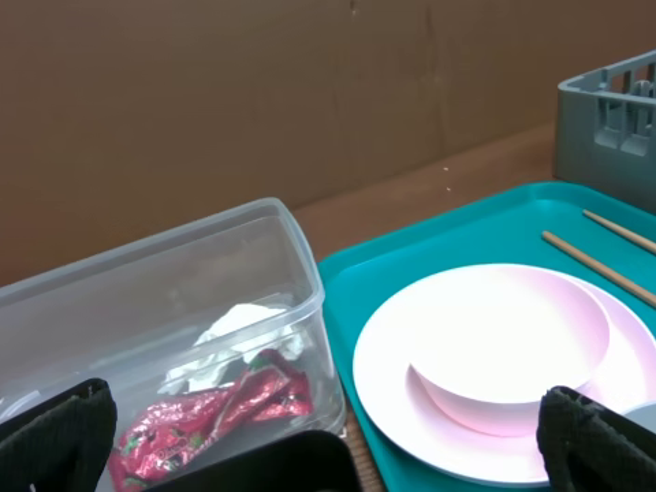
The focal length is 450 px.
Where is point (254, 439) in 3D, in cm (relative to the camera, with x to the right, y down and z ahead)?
(-4.9, 12.9, 29.5)

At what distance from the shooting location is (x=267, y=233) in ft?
1.30

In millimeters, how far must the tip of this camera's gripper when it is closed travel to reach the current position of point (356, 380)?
210

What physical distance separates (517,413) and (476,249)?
0.739ft

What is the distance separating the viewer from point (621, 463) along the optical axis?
0.07 metres

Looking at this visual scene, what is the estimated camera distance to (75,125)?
0.52 metres

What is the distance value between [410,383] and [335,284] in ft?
0.52

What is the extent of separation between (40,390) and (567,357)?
440 millimetres

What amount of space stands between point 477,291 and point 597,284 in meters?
0.11

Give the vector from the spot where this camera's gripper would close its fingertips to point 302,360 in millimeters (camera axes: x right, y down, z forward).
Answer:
(-16, 40, 193)

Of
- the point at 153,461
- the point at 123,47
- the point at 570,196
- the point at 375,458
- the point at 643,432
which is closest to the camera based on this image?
the point at 643,432

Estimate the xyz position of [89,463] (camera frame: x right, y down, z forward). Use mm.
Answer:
(-47, 43, 86)

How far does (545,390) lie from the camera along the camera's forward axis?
27.1cm

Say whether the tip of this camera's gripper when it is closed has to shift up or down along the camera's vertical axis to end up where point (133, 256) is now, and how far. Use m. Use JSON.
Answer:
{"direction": "up", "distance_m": 0.025}

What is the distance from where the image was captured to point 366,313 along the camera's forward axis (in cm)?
39.0

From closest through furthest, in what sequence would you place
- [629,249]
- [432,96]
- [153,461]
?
[153,461] < [629,249] < [432,96]

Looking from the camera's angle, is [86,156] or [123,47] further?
[86,156]

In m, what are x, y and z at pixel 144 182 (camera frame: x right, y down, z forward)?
(-0.235, -0.081, 0.566)

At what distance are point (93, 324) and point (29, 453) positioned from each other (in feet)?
1.22

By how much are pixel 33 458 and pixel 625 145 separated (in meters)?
0.50

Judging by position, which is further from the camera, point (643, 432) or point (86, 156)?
point (86, 156)

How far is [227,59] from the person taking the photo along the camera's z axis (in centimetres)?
52.8

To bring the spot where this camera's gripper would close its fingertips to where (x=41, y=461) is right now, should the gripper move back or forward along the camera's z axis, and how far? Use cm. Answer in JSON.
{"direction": "back", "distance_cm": 2.3}

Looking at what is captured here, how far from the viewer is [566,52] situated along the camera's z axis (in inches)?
25.02

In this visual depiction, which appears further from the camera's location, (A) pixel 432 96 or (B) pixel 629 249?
(A) pixel 432 96

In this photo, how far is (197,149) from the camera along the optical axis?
56.5cm

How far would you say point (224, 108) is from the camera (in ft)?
1.81
